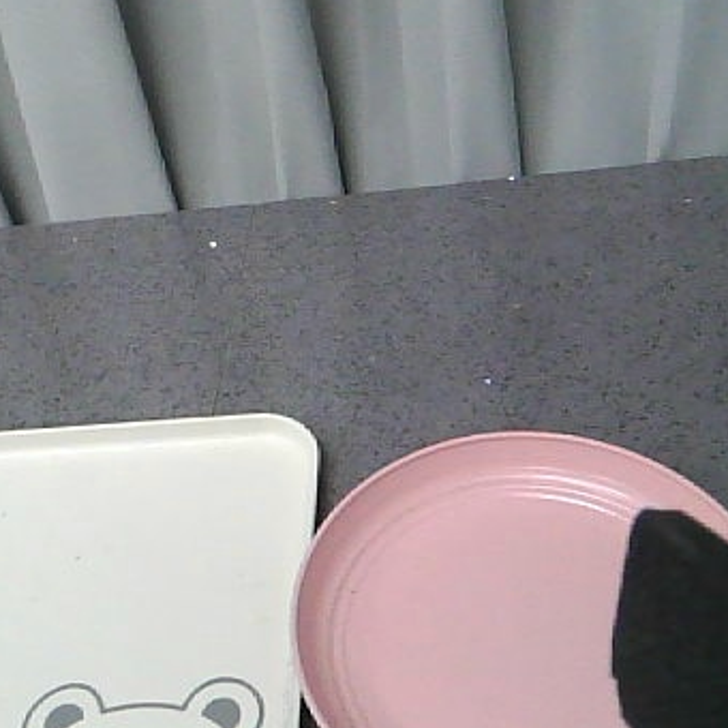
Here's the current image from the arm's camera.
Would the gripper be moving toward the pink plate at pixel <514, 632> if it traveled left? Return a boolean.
false

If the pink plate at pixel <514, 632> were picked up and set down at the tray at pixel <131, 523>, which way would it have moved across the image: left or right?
left

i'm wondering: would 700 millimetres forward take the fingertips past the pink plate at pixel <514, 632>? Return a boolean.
true

